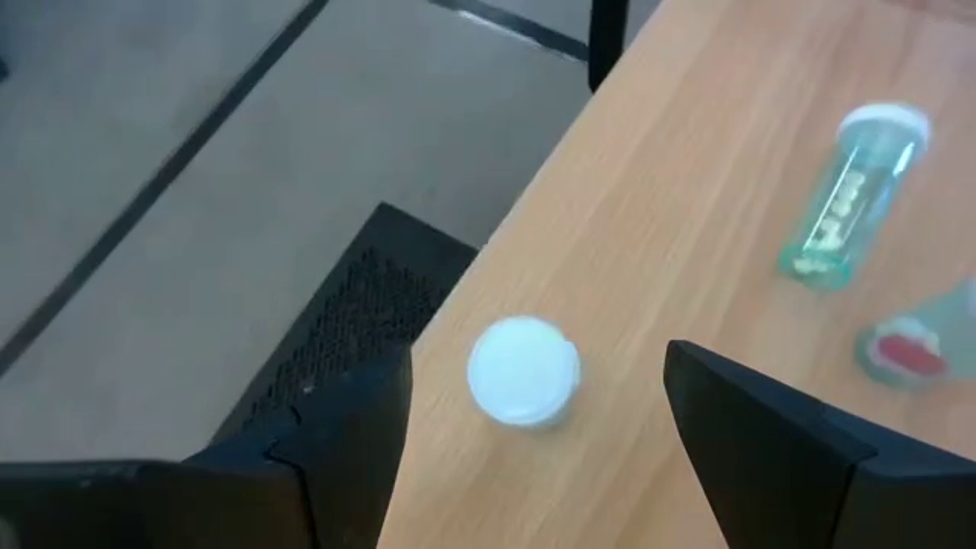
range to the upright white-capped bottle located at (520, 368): 0.119m
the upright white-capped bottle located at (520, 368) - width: 0.026m
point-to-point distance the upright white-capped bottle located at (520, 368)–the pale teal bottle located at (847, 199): 0.142m
